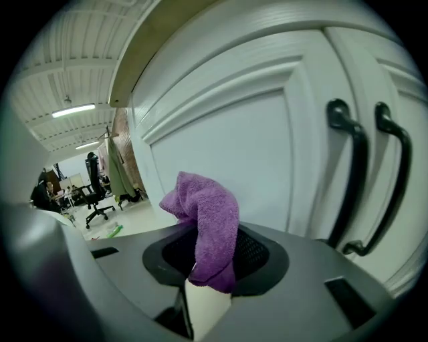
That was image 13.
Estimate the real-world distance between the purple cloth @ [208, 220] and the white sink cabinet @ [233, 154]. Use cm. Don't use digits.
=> six centimetres
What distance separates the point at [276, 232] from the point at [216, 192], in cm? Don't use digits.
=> six centimetres
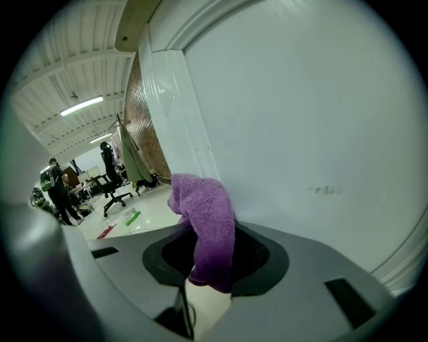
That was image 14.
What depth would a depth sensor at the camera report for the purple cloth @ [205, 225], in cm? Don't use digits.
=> seven centimetres
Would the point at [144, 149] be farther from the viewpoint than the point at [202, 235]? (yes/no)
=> yes
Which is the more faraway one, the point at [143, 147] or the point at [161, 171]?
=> the point at [143, 147]
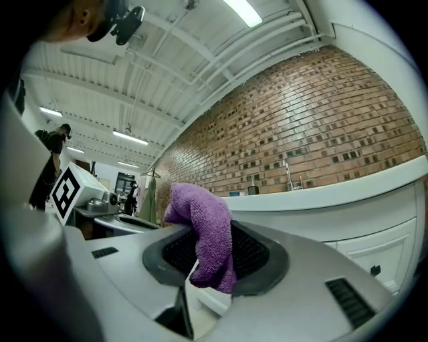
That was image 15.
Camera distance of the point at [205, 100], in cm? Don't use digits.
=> one hundred sixty-two centimetres
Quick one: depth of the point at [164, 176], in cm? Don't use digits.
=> two hundred fifty-five centimetres
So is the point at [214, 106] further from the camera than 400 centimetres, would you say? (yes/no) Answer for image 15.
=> no
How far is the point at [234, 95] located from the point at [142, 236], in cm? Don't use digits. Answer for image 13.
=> twelve centimetres
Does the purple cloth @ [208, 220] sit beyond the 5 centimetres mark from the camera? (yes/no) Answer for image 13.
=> yes
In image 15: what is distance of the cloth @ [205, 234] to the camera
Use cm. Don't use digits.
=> eight centimetres
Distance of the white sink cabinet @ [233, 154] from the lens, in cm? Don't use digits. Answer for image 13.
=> eight centimetres
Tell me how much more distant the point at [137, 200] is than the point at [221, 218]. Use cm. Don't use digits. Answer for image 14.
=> one hundred thirty-one centimetres
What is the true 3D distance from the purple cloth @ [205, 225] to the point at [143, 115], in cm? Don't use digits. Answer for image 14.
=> one hundred eighty-eight centimetres
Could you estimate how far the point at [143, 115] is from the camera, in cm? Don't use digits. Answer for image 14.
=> one hundred twenty-eight centimetres
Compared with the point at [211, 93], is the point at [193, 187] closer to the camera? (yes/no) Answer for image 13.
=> no
